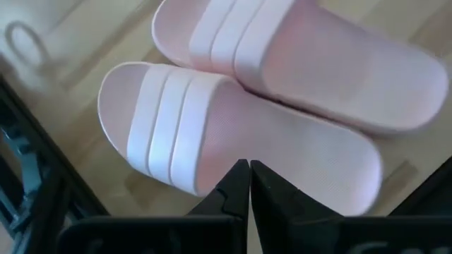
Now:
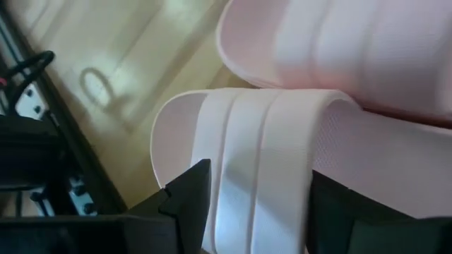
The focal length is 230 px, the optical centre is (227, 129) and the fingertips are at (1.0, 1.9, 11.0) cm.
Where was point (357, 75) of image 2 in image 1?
[231, 66]
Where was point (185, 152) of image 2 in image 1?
[129, 110]
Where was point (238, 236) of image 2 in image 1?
[164, 158]
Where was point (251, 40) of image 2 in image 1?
[177, 32]
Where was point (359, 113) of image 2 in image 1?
[241, 92]
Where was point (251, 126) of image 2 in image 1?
[178, 94]
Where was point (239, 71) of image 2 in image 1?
[166, 53]
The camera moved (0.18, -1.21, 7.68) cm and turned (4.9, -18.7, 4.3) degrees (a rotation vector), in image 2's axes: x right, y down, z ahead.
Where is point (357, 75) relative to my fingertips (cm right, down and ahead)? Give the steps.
In image 1: (231, 66)
Lens distortion: small
Corrected for the turn = (231, 66) rotated by (-4.9, 18.7, -4.3) degrees = (304, 81)
Disparity in x = 304 - 357 = -53 px
Pixels from centre = 304 - 227 = 77 px
Depth = (focal length · move right - pixels from centre · move ahead) / disparity = (230 · 0.18 - 77 · 7.68) / (-53) = (41.4 - 591.36) / (-53) = -549.96 / (-53) = 10.4 cm
Right of the camera = (x - centre x) · depth / focal length = (357 - 227) · 10.4 / 230 = 5.9 cm
Down from the camera = (y - centre y) · depth / focal length = (75 - 129) · 10.4 / 230 = -2.4 cm
From the fingertips = (right, down, depth) - fingertips = (5.9, -2.4, 10.4) - (1.0, 1.9, 11.0) = (4.9, -4.3, -0.6) cm
Would the fingertips close on that exact spot? no
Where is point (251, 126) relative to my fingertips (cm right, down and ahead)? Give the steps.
In image 1: (178, 94)
Lens distortion: too large to triangulate
Estimated depth ≈ 9.5 cm
Right of the camera = (x - centre x) · depth / focal length = (251 - 227) · 9.5 / 230 = 1.0 cm
Down from the camera = (y - centre y) · depth / focal length = (126 - 129) · 9.5 / 230 = -0.1 cm
From the fingertips = (right, down, depth) - fingertips = (1.0, -0.1, 9.5) - (1.0, 1.9, 11.0) = (0.0, -2.0, -1.5) cm
Would the fingertips close on that exact spot? no
